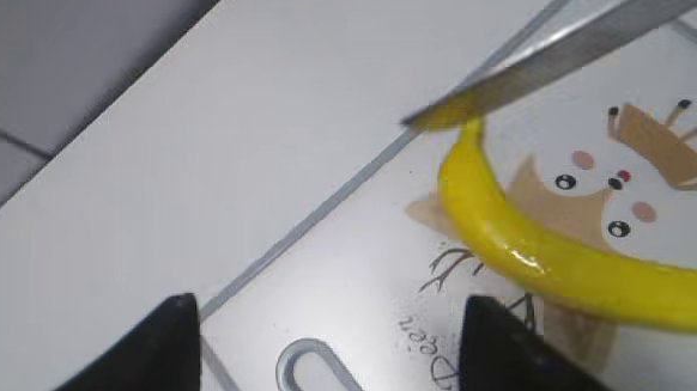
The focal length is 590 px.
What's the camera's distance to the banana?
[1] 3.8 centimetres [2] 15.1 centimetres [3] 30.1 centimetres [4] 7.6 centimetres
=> 3
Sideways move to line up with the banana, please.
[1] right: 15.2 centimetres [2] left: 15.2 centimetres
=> 1
